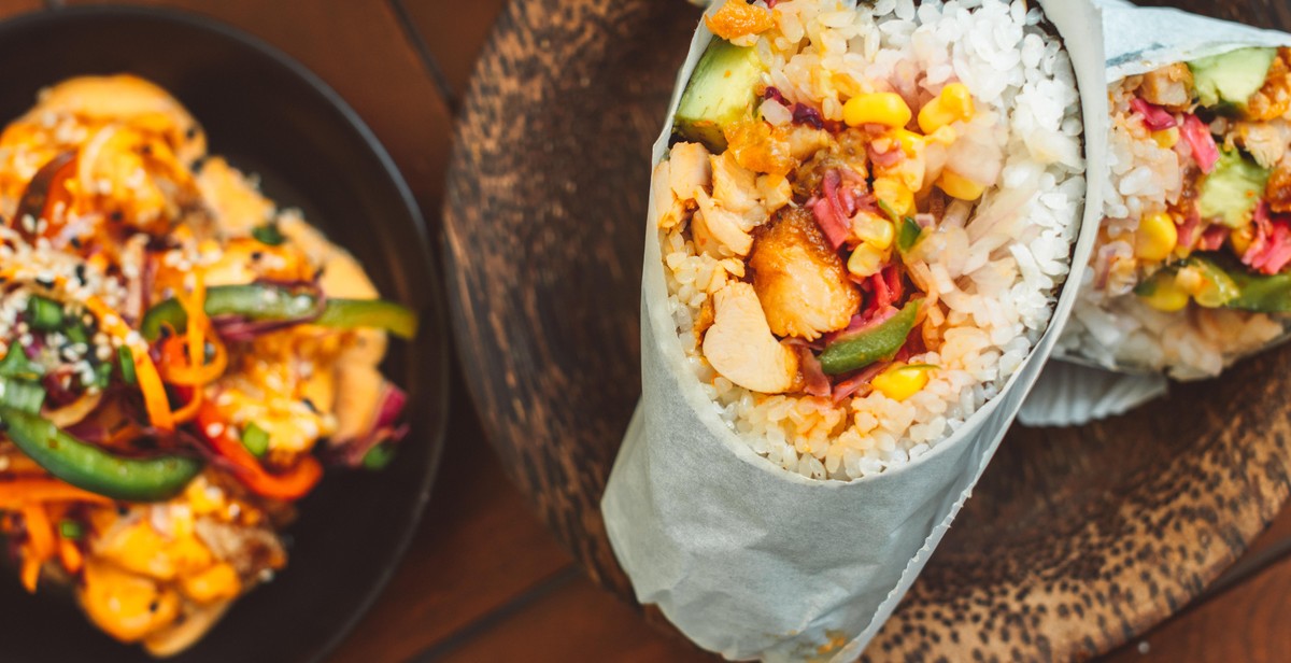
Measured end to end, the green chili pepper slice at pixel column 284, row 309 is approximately 55 mm.
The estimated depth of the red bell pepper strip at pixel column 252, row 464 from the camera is 298 mm.
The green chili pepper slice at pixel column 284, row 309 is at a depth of 297 mm.
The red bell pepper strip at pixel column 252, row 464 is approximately 6 mm in width.
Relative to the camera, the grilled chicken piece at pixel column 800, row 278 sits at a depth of 219 mm.
